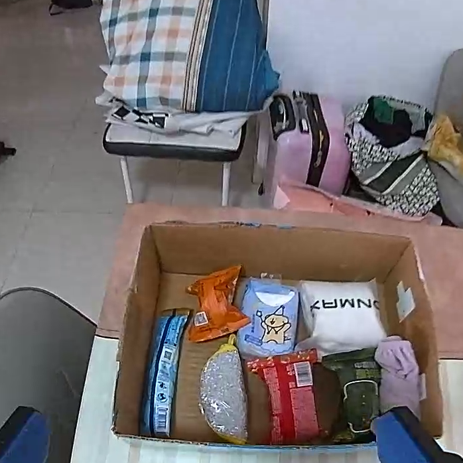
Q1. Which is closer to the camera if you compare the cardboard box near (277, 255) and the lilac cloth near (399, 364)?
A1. the lilac cloth

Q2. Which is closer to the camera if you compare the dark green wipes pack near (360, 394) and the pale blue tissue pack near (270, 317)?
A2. the dark green wipes pack

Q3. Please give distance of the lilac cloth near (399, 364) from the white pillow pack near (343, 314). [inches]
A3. 4 inches

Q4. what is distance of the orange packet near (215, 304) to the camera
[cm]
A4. 48 centimeters

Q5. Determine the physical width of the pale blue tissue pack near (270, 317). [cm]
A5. 6 centimeters

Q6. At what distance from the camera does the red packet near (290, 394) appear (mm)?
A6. 436 millimeters

